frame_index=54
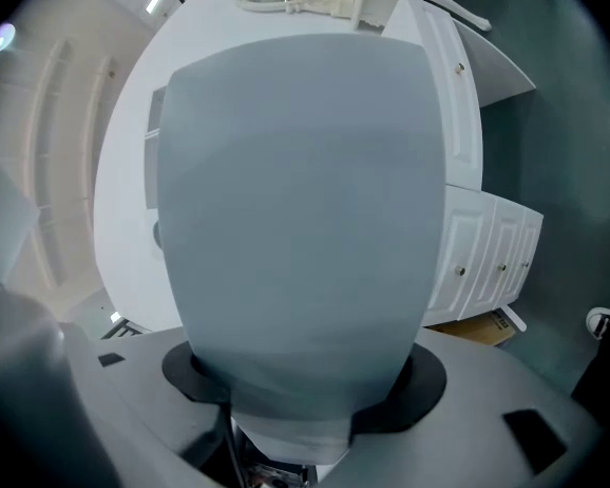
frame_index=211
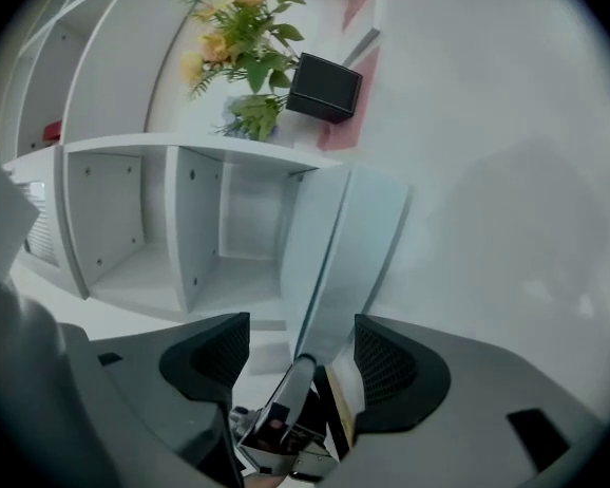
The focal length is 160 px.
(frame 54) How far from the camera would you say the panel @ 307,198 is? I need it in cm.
3.7 centimetres
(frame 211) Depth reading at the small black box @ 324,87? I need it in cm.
19.4 centimetres
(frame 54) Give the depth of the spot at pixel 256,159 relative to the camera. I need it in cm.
3.5 centimetres
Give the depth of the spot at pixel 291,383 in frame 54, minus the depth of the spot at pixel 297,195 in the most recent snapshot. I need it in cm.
-21.4 centimetres
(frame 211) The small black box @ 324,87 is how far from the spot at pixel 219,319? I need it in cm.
32.8 centimetres
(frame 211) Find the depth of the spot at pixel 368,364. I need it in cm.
7.1 centimetres
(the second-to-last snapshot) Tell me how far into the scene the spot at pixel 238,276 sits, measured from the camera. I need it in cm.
4.5 centimetres
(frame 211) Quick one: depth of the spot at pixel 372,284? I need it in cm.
14.9 centimetres
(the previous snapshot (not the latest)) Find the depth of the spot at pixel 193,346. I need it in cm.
5.8 centimetres
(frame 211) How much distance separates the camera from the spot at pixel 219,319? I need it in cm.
7.7 centimetres
